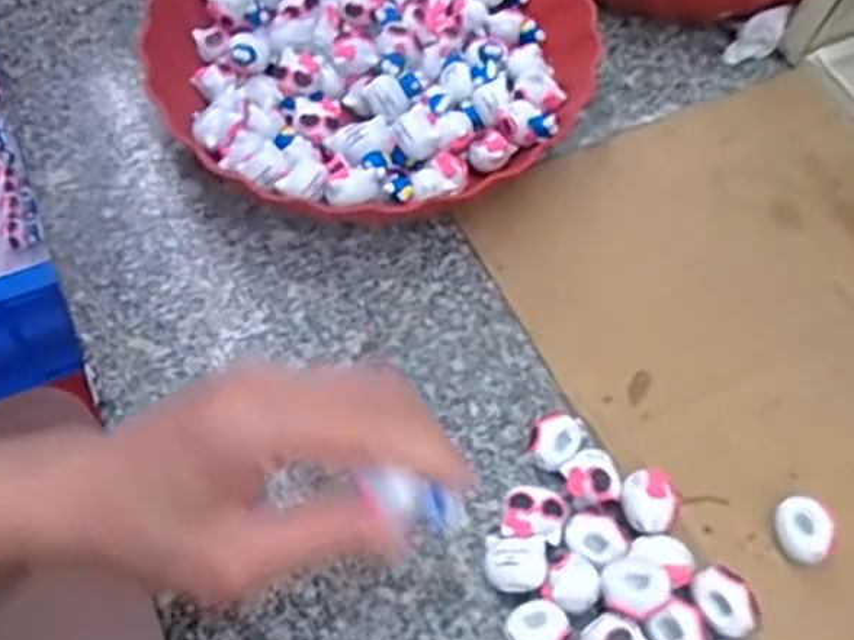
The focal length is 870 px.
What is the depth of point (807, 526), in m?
0.353
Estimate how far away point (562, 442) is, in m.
0.379
